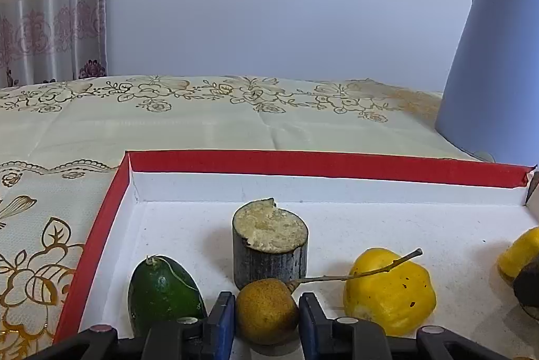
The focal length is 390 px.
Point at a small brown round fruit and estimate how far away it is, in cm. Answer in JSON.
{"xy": [267, 316], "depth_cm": 14.2}
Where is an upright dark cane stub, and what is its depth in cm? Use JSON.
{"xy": [270, 245], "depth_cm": 16.8}
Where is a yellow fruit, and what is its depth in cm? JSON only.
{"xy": [391, 298], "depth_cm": 16.3}
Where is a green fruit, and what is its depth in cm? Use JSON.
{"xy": [164, 295], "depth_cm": 13.2}
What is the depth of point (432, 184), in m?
0.26
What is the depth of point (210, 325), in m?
0.11
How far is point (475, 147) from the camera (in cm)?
37.2
